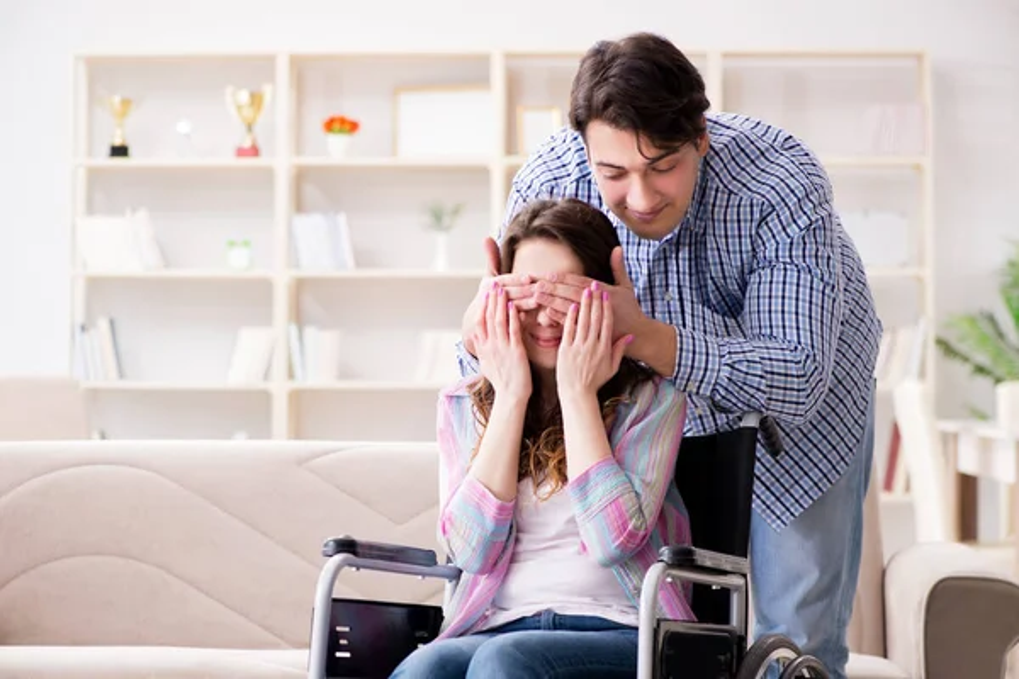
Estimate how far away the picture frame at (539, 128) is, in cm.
1086.7
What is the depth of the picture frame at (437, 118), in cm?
1089.8
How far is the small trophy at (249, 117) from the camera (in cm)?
1075.8
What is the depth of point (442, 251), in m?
10.820
